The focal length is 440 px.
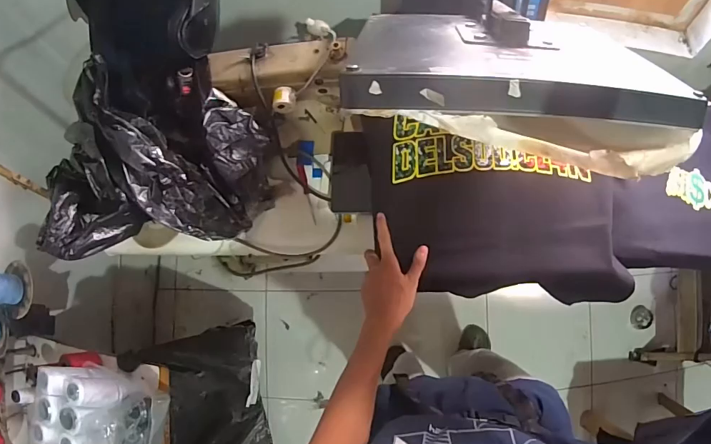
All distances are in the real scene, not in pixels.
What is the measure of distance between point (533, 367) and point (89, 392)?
4.706ft

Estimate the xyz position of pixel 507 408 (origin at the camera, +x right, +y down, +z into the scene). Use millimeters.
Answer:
(190, 238, 496)

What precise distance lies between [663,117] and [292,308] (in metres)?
1.41

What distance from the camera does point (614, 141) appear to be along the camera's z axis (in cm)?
38.1

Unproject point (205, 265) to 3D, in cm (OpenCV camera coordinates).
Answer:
(-60.9, 17.8, 170.3)

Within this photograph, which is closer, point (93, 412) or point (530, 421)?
point (530, 421)

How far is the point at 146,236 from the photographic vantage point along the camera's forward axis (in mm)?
706

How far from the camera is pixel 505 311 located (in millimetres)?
1527

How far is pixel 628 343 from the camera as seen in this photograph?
143.4cm

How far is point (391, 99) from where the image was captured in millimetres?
377

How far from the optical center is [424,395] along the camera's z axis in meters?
0.57

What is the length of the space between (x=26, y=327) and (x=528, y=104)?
3.324 feet

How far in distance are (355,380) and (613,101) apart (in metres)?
0.43

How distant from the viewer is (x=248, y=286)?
164.2 cm

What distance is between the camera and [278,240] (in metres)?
0.86

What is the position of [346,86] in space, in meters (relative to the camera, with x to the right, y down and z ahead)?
(-0.009, -0.121, 0.380)

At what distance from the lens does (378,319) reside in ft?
1.93

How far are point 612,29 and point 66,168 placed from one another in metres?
1.27

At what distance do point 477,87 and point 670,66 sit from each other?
0.95 metres
